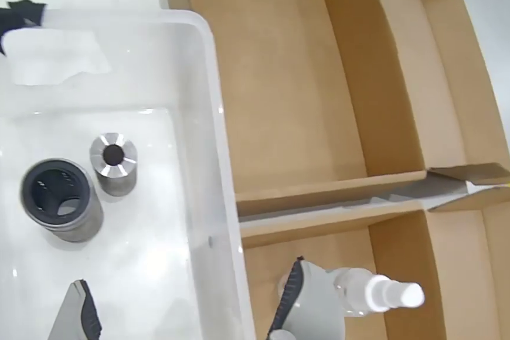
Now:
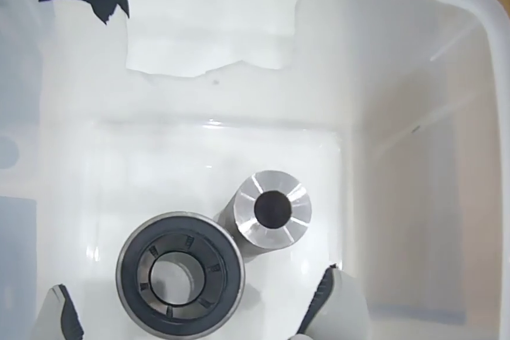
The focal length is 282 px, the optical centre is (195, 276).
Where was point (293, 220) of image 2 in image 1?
[125, 159]
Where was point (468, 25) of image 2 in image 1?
[192, 32]
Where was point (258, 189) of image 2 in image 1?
[104, 144]
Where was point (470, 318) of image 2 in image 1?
[218, 191]
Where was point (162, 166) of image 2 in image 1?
[53, 144]
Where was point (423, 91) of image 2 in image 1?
[190, 74]
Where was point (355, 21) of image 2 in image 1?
[133, 41]
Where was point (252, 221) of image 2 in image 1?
[102, 163]
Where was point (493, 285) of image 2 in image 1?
[219, 168]
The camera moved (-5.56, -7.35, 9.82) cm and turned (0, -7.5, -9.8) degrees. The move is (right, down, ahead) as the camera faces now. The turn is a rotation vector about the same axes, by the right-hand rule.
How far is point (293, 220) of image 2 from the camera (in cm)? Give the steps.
Same point in image 1: (125, 159)
Lens distortion: small
With the camera's turn undone = (125, 159) rotated by (0, 7.5, 9.8) degrees = (183, 154)
Parallax in x = 183 - 293 = -110 px
Pixels from centre = 183 - 195 = -12 px
Depth = (focal length * move right - pixels from centre * move ahead) / parallax = (282 * (-5.56) - (-12) * 9.82) / (-110) = (-1567.92 - (-117.84)) / (-110) = -1450.08 / (-110) = 13.2 cm
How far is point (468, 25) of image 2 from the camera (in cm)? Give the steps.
Same point in image 1: (192, 32)
Lens distortion: too large to triangulate
Depth by eye ~ 9.6 cm
